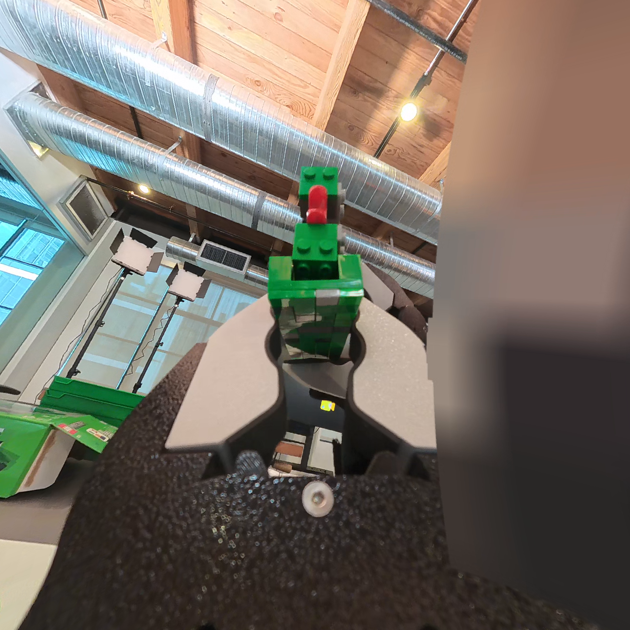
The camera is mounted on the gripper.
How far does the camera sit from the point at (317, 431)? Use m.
3.647 metres.
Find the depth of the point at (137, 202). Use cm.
391.5 centimetres.
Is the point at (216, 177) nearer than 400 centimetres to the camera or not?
Yes.
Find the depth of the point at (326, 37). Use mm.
1975 millimetres.
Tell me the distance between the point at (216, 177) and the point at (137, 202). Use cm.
211.4 centimetres.
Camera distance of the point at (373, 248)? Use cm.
299.7 centimetres.
